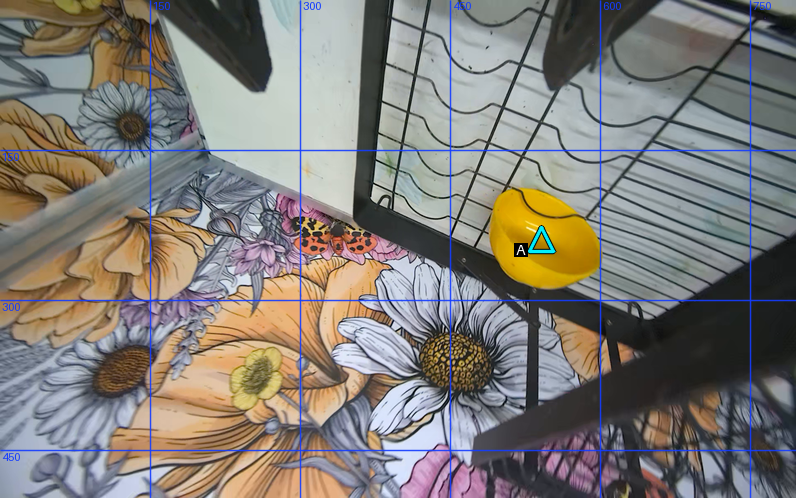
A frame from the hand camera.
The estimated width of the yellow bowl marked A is 109 mm.
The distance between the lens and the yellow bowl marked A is 311 mm.
